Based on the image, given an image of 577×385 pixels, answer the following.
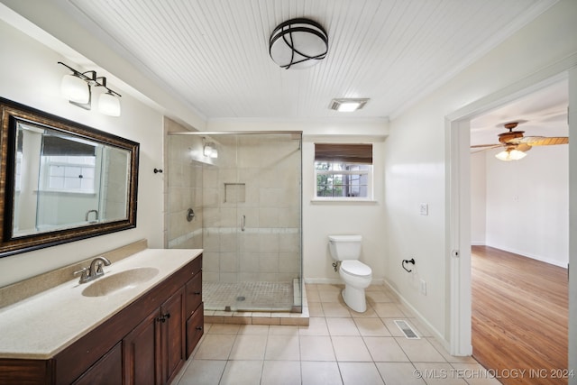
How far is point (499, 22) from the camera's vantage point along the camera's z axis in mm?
1179

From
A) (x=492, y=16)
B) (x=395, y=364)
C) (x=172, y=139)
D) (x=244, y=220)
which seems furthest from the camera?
(x=244, y=220)

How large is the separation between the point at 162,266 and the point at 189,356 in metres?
0.84

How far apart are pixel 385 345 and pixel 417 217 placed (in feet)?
4.10

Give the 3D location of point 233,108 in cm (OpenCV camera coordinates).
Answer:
(-69, -104, 248)

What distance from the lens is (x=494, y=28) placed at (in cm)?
122

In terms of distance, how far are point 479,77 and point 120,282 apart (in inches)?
114

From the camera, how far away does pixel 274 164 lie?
263cm

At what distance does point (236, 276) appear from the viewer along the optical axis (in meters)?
2.66

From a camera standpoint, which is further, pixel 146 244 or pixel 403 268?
pixel 403 268

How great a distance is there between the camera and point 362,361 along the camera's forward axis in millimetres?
1604

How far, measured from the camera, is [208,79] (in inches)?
72.2

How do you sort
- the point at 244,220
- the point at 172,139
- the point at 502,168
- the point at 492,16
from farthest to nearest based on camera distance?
the point at 502,168 → the point at 244,220 → the point at 172,139 → the point at 492,16

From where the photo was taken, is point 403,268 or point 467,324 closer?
point 467,324

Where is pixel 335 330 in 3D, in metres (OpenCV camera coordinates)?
(0.46, 1.35, 1.95)

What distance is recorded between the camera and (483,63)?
1.40m

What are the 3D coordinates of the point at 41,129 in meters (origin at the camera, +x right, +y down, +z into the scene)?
(-1.33, -0.34, 1.07)

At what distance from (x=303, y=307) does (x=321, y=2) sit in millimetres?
2509

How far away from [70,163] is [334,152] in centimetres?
272

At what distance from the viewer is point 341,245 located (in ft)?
8.82

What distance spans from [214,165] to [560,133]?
5159mm

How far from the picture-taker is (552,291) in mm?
2605

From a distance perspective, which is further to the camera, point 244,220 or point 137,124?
point 244,220
